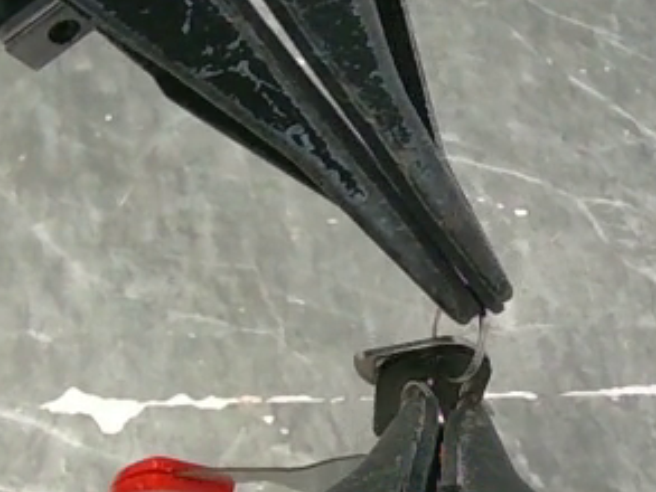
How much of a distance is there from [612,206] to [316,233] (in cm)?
15.9

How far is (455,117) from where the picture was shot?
18.93 inches

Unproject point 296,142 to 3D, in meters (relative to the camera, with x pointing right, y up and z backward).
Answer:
(-0.004, 0.014, -0.128)

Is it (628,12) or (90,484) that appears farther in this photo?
(628,12)

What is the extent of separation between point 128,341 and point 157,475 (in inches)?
8.69

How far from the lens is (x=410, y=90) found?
158mm

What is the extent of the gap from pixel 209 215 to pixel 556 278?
6.80 inches

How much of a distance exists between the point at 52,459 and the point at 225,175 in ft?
0.51

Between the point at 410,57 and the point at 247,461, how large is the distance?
0.26 metres

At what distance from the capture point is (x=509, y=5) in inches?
20.70

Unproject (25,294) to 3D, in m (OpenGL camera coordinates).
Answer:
(-0.130, -0.022, -0.412)

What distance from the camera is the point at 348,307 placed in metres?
0.42

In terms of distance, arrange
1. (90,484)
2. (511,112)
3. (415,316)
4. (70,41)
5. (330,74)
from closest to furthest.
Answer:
(330,74) < (70,41) < (90,484) < (415,316) < (511,112)

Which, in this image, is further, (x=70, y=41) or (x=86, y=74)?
(x=86, y=74)

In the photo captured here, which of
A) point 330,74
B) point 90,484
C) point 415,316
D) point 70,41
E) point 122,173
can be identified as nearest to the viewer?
point 330,74

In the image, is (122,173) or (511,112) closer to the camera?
(122,173)

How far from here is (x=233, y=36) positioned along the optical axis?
0.12 metres

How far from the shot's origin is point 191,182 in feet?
1.47

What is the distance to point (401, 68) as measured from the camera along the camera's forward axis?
159mm

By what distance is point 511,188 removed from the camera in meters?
0.46

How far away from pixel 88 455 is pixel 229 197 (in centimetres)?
13.8

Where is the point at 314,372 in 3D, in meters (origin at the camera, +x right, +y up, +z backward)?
(-0.005, -0.057, -0.402)

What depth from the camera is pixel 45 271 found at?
16.46 inches
